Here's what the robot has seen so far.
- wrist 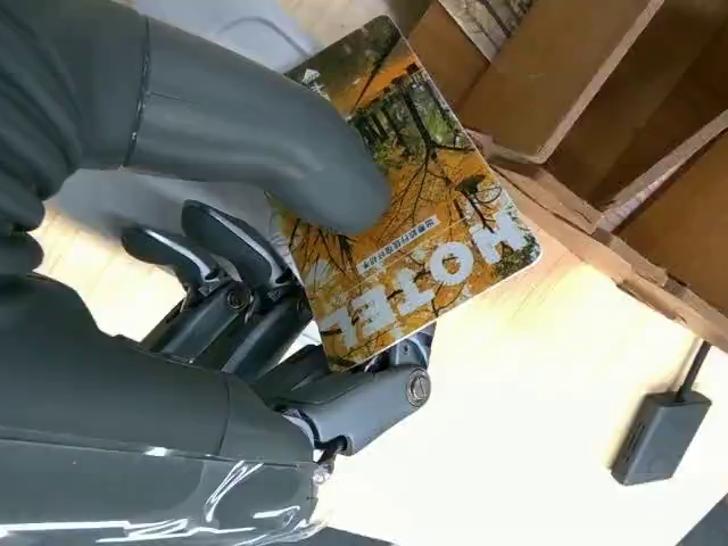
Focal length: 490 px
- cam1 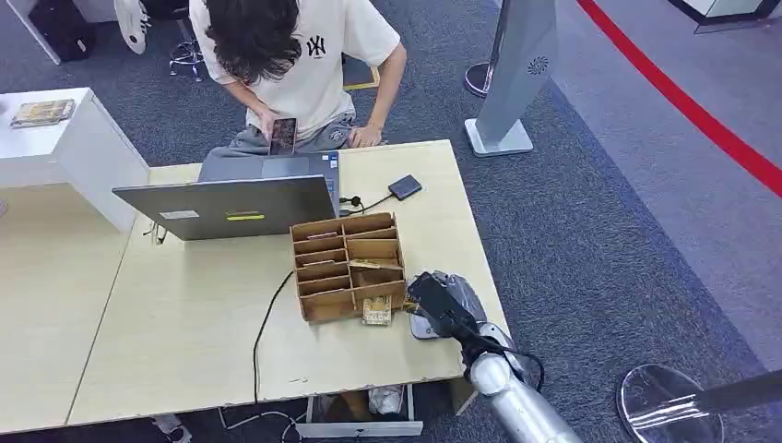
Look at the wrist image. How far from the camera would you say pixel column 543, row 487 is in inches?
The depth is 13.0 inches.
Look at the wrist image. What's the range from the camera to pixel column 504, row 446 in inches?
Roughly 11.6 inches.
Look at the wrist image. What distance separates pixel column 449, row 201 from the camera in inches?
Close to 4.5 inches.
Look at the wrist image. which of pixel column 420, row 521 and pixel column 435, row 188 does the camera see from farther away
Looks like pixel column 420, row 521.
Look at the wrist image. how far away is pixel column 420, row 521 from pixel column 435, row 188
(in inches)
Around 9.8 inches.
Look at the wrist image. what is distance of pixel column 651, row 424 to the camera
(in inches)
Roughly 12.6 inches from the viewpoint.
